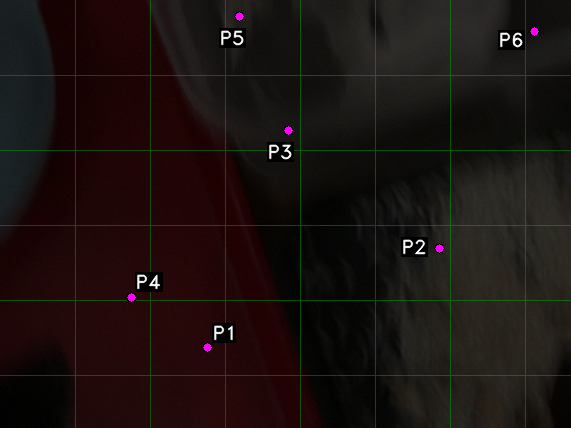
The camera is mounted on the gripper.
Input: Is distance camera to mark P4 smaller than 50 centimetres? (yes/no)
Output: Yes
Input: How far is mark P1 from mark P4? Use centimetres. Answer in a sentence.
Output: As the crow flies, mark P1 to mark P4 is 3.8 centimetres.
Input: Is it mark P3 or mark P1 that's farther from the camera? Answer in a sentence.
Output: Looking at mark P3 and mark P1, the one further back is mark P1.
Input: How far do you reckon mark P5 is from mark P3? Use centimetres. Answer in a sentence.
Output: The estimated distance from mark P3 to mark P5 is 11.6 centimetres.
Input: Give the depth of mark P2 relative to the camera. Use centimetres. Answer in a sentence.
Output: Mark P2 lies at roughly 21.8 centimetres from the camera.
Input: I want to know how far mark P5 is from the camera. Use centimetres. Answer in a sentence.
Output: The distance between the lens and mark P5 is 21.6 centimetres.
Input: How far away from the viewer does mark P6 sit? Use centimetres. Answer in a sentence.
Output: In this image, the depth of mark P6 is roughly 22.9 centimetres.
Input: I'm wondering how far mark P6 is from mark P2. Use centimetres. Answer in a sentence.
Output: The estimated distance from mark P6 to mark P2 is 11.5 centimetres.
